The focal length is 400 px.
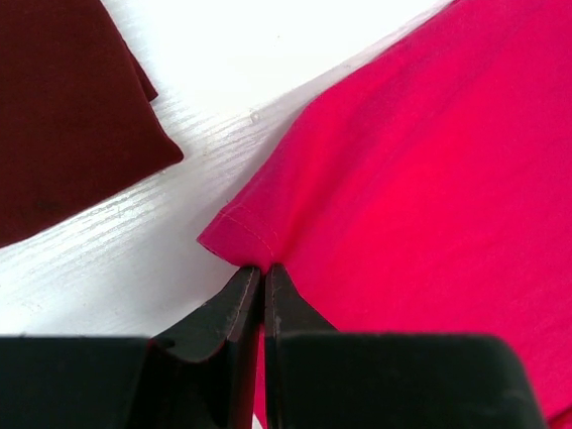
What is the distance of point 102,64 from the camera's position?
5.87 inches

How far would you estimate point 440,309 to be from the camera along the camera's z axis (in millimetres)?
232

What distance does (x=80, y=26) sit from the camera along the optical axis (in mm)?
145

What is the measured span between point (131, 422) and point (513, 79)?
26.6cm

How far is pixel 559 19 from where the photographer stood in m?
0.234

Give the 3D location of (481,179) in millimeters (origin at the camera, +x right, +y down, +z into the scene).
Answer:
(115, -21, 233)

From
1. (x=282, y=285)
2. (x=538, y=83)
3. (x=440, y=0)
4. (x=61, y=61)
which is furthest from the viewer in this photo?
(x=538, y=83)

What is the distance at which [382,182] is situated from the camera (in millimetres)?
212

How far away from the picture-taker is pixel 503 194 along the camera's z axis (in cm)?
23.9

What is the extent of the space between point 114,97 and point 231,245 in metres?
0.074

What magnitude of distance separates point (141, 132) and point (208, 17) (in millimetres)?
67

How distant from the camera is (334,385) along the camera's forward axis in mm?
32

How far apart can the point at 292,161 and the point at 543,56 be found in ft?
0.562

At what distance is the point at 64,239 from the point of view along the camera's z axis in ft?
0.576

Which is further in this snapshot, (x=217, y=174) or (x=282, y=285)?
(x=217, y=174)

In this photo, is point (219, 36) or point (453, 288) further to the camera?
point (453, 288)

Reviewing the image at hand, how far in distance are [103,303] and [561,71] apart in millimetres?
288

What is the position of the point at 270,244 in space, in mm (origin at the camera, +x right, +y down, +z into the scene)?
(-7, 13, 175)

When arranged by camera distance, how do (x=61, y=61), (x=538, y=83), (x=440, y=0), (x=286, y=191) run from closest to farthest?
(x=61, y=61)
(x=286, y=191)
(x=440, y=0)
(x=538, y=83)

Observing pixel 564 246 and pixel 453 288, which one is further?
pixel 564 246

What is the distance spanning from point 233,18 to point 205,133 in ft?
0.181

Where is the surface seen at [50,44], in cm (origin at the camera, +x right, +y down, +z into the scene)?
(-8.6, -6.2, 14.3)

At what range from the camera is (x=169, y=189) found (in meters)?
0.186
